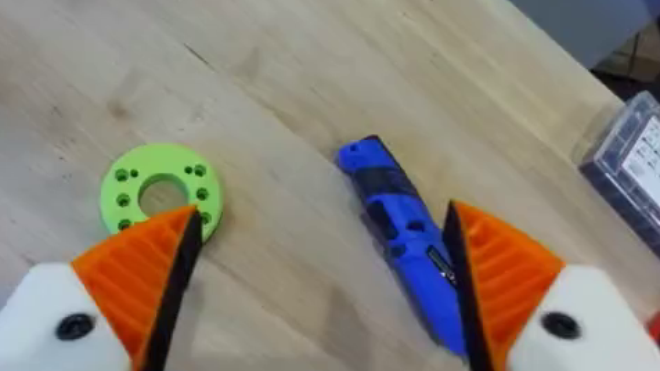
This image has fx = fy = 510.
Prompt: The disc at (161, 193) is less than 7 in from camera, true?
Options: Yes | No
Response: No

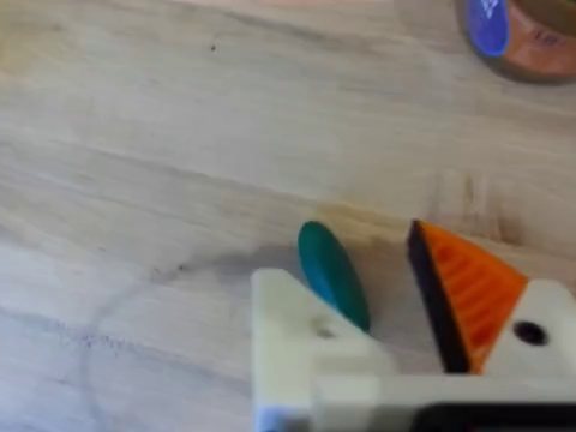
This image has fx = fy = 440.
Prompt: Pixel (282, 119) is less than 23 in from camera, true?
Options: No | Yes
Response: Yes

